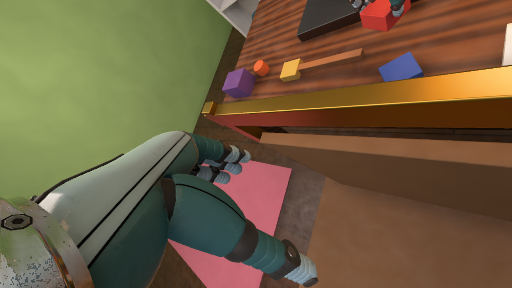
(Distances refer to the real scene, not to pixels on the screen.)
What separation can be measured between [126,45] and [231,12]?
1149 millimetres

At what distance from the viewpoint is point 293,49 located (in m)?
0.61

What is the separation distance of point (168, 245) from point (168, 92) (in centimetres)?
169.5

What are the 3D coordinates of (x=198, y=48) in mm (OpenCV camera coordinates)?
(-738, -1226, 2643)

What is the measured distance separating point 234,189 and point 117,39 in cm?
191.3

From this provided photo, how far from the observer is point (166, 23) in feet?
7.77

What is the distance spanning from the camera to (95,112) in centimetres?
199.8

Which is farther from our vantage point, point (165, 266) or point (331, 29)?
point (165, 266)

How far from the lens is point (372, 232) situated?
1.655 ft

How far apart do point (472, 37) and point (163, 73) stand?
2.58m

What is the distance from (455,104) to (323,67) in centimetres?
41.2

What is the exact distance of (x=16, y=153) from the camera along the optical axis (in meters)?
1.68

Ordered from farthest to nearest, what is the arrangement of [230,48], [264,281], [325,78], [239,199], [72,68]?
[230,48] > [72,68] > [239,199] > [264,281] > [325,78]

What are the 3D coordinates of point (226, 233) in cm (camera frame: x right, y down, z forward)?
(-1.2, 3.5, 8.1)

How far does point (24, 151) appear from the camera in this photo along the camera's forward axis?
5.606ft

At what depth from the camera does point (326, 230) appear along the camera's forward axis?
1.907ft

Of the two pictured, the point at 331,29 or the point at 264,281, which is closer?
the point at 331,29

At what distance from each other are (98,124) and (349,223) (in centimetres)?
235.6

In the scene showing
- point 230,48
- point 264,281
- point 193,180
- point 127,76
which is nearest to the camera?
point 193,180

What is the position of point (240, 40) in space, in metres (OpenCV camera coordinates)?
(-0.197, -1.319, 2.623)

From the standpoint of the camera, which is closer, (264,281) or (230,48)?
(264,281)

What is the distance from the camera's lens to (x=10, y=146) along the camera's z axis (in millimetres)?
1656

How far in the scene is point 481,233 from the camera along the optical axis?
0.39 m
